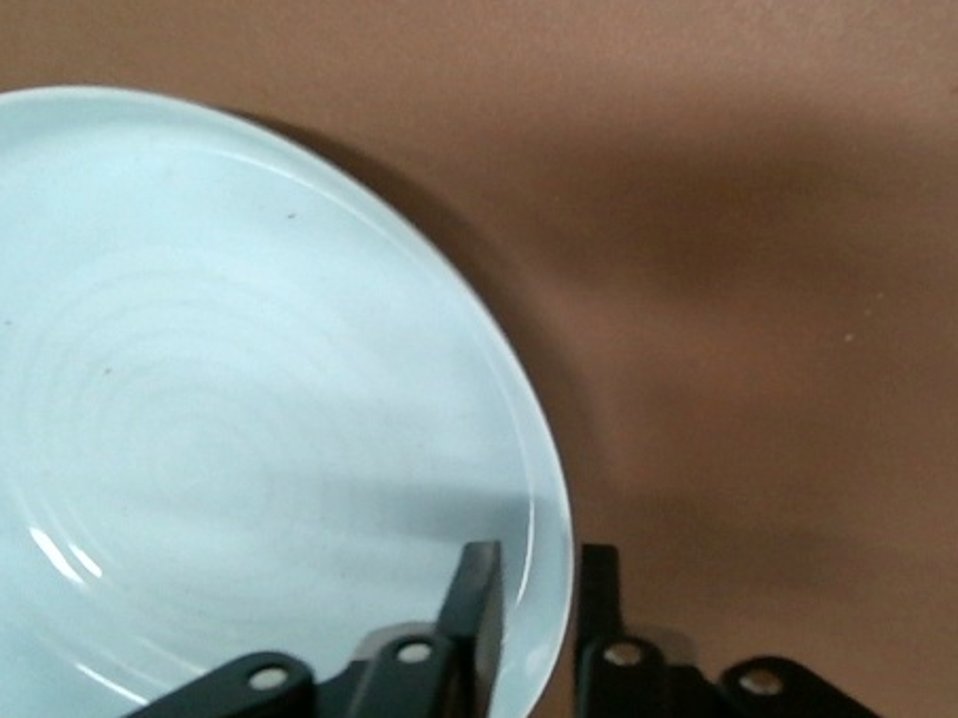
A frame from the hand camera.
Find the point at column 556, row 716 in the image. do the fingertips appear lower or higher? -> Higher.
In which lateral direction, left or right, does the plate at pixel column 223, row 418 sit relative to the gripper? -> Left.
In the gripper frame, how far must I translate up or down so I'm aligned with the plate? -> Up by 2.9 centimeters.
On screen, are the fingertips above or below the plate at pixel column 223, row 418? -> Below.
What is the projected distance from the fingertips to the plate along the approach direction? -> 3.1 centimeters.
